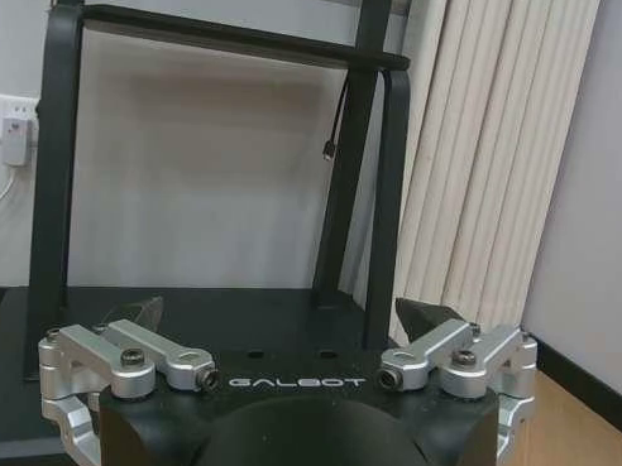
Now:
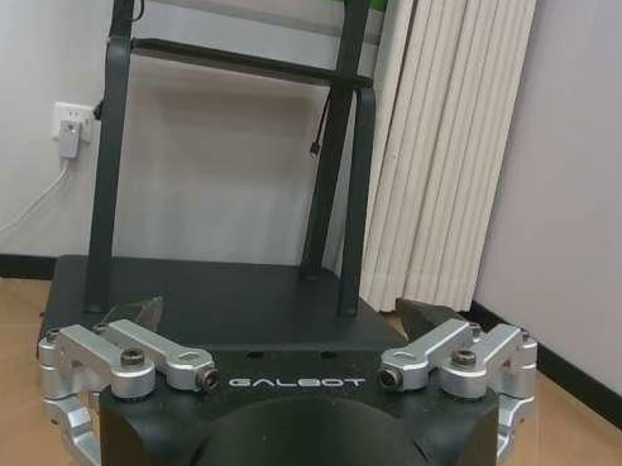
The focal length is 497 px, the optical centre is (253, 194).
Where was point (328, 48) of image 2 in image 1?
[344, 20]
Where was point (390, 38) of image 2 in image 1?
[424, 7]
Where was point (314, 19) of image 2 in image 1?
out of view
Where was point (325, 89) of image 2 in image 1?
[341, 72]
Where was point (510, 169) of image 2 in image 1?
[570, 169]
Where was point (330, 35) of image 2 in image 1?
[347, 4]
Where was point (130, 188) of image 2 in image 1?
[98, 201]
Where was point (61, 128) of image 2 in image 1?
[4, 127]
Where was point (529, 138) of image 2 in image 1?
[597, 130]
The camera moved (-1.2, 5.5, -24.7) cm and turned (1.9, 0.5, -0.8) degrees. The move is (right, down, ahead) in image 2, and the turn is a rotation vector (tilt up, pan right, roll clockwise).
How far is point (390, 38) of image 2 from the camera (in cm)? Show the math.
Same point in image 1: (424, 7)
Lens distortion: small
Without the rotation = (424, 7) rotated by (-1.9, -0.5, 0.8) degrees = (420, 28)
Shift in x = 420 − 390 = 30 px
Pixels from centre = 420 − 253 = 167 px
Depth = (focal length × move right − pixels from centre × move ahead) ÷ shift = (497 × (-1.2) − 167 × (-24.7)) ÷ 30 = (-596.4 − (-4124.9)) ÷ 30 = 3528.5 ÷ 30 = 117.6 cm
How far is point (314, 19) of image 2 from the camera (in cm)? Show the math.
Same point in image 1: out of view, so can't triangulate
Estimated depth ≈ 122.9 cm
